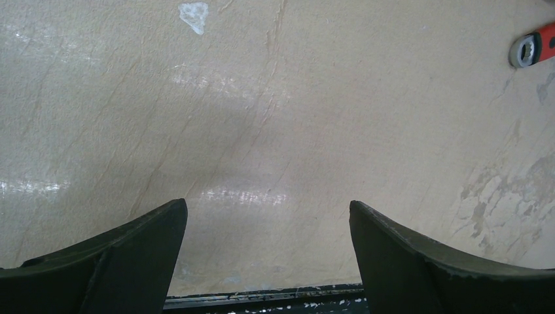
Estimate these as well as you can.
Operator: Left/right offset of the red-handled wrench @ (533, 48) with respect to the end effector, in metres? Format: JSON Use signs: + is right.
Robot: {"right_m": 0.278}
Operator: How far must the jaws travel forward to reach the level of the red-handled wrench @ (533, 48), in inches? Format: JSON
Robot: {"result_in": 8.2}
